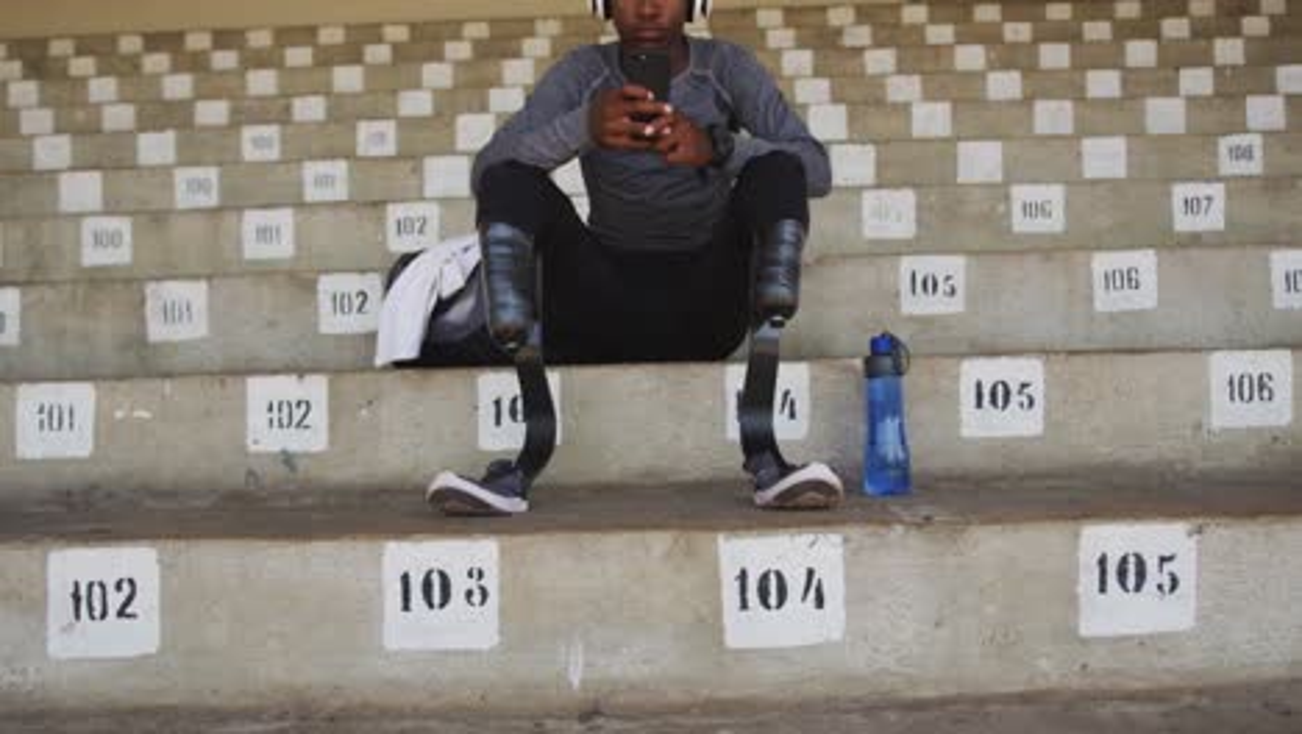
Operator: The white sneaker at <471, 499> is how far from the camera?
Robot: Looks like 306 centimetres.
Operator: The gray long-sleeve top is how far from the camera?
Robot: Looks like 342 centimetres.
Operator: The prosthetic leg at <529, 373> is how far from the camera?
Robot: Looks like 322 centimetres.
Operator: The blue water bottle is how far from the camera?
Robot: Looks like 326 centimetres.
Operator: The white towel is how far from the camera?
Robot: Looks like 361 centimetres.
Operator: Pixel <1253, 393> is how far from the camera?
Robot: Looks like 336 centimetres.
